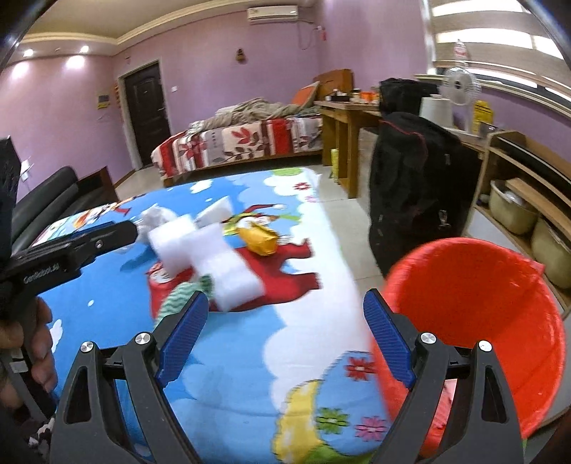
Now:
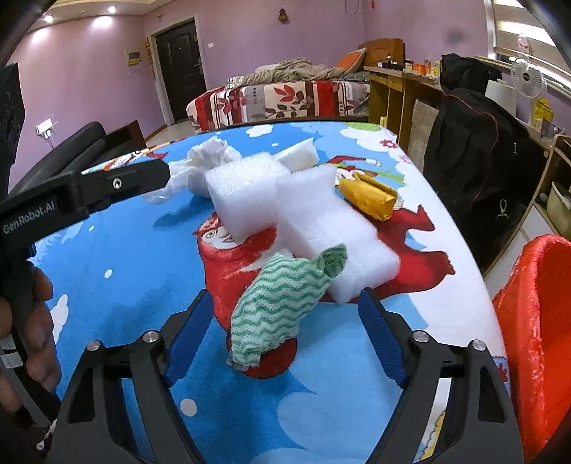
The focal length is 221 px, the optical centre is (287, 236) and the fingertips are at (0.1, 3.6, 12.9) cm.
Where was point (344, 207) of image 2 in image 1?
[227, 250]
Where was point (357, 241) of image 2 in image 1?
[229, 272]
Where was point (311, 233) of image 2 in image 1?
[203, 269]
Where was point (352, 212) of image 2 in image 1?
[232, 253]
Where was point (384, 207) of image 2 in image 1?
[263, 245]
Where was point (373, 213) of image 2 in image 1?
[257, 250]
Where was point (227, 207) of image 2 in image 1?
[161, 255]
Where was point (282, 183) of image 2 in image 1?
[185, 239]
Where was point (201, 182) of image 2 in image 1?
[147, 238]
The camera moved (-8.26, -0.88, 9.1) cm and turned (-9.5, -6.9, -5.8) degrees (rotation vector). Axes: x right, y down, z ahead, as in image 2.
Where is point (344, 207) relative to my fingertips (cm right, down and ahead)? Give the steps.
Same point in image 1: (227, 250)
Lens distortion: small
With the camera's turn undone = (227, 250) rotated by (9.5, 6.9, 5.8) degrees = (255, 209)
Parallax in x = 255 - 344 = -89 px
Pixels from centre = 255 - 287 = -32 px
Depth = (focal length * move right - pixels from centre * move ahead) / parallax = (221 * (-8.26) - (-32) * 9.1) / (-89) = (-1825.46 - (-291.2)) / (-89) = -1534.26 / (-89) = 17.2 cm
Right of the camera ≈ 4.7 cm
Down from the camera ≈ -2.3 cm
From the fingertips = (right, down, depth) - fingertips = (4.7, -2.3, 17.2) - (0.1, 3.6, 12.9) = (4.6, -5.9, 4.3) cm
Between the fingers? no
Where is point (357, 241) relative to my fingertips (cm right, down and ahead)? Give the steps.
Same point in image 1: (229, 272)
Lens distortion: small
With the camera's turn undone = (229, 272) rotated by (9.5, 6.9, 5.8) degrees = (256, 230)
Parallax in x = 256 - 357 = -101 px
Pixels from centre = 256 - 287 = -31 px
Depth = (focal length * move right - pixels from centre * move ahead) / parallax = (221 * (-8.26) - (-31) * 9.1) / (-101) = (-1825.46 - (-282.1)) / (-101) = -1543.36 / (-101) = 15.3 cm
Right of the camera ≈ 5.1 cm
Down from the camera ≈ 0.4 cm
From the fingertips = (right, down, depth) - fingertips = (5.1, 0.4, 15.3) - (0.1, 3.6, 12.9) = (5.0, -3.2, 2.4) cm
Between the fingers? no
